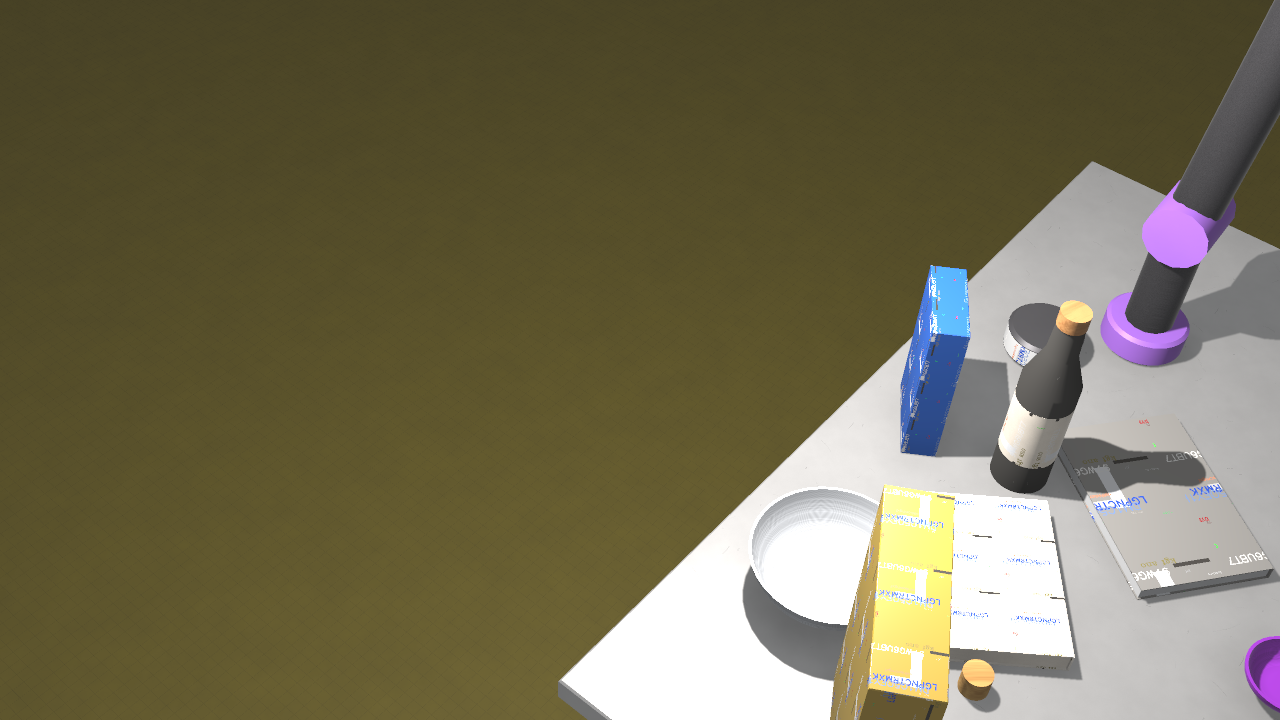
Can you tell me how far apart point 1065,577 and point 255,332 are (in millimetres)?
1746

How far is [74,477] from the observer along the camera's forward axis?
242.6 cm

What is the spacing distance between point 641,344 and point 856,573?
1.36m

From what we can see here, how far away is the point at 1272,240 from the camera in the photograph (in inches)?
118.34

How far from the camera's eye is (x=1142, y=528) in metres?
1.42

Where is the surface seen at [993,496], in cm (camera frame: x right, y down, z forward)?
(35.6, 13.7, 143.1)

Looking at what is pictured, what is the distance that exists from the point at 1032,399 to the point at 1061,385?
0.03 m

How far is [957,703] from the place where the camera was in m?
1.29

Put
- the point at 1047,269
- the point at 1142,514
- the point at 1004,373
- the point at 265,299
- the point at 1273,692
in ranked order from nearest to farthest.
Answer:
the point at 1273,692 < the point at 1142,514 < the point at 1004,373 < the point at 1047,269 < the point at 265,299

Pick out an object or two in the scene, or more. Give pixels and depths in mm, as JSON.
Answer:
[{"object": "cylinder", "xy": [975, 679], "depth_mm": 1280}, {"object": "box", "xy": [900, 614], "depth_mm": 1019}]

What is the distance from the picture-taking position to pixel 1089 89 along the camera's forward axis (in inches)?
132.61

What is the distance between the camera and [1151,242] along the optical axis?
150.6 cm

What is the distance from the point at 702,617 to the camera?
4.402 feet

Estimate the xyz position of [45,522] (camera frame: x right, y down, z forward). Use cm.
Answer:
(-98.5, 26.9, 235.7)

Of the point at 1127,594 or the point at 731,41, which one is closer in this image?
the point at 1127,594

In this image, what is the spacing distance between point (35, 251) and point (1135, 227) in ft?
6.87

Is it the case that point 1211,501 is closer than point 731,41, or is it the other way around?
point 1211,501

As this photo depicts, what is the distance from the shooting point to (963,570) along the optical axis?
1365 mm
